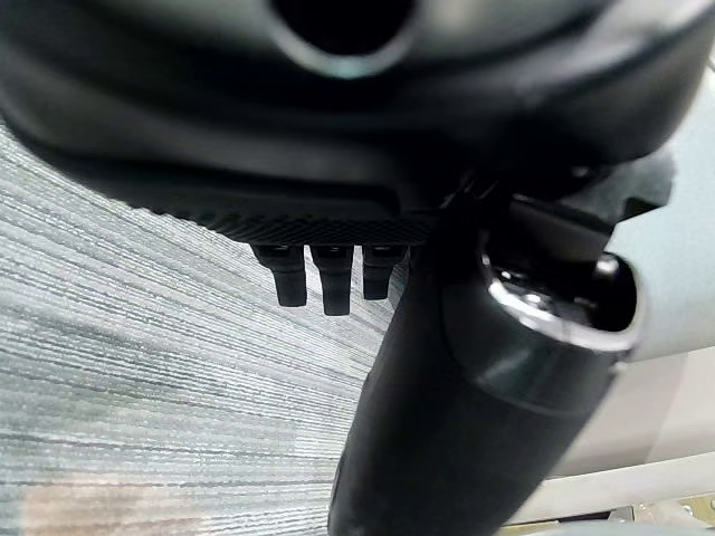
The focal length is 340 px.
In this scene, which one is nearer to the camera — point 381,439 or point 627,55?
point 627,55

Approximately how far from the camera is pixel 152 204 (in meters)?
0.061

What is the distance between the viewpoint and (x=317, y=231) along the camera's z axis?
0.078m

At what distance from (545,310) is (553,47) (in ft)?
0.133

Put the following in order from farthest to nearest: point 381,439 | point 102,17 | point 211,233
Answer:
point 211,233 → point 381,439 → point 102,17

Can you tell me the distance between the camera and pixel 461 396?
67mm

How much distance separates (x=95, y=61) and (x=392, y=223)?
0.052m

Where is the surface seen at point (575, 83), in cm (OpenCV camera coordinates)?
(2.8, -2.7, 4.7)

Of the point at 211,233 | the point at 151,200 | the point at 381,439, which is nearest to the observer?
the point at 151,200

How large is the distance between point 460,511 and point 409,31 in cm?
9.9

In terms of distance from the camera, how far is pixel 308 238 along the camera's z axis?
82 millimetres

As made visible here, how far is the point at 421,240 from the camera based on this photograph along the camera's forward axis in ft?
0.261

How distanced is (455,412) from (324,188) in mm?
51

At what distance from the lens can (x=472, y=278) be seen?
0.061 metres

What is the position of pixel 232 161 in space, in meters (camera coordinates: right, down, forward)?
(-0.023, -0.019, 0.055)

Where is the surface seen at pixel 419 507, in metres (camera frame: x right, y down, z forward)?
(0.012, 0.058, 0.086)

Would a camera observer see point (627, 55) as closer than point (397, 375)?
Yes

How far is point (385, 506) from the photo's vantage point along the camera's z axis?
0.292ft

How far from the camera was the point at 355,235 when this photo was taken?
0.079 meters

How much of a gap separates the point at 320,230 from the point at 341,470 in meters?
0.072

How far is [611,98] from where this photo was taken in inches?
1.93

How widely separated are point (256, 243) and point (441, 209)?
4.9 centimetres

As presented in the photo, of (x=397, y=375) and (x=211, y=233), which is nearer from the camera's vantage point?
(x=397, y=375)
